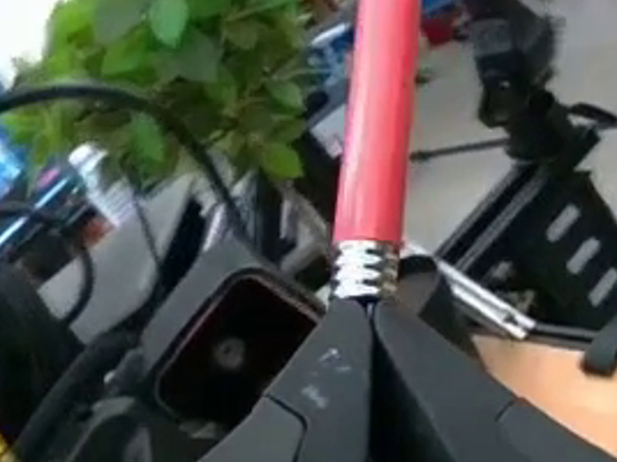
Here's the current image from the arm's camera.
Of the surface at (398, 460) and the surface at (269, 333), is the latter farther from the camera? (yes/no)
Yes.
How far is the surface at (472, 336) from where the picture was taken (meters)?
0.659
What distance separates the surface at (481, 144) from the camera (meters)?
3.625
Which one is closer up, the surface at (313, 421) or the surface at (174, 419)?
surface at (313, 421)
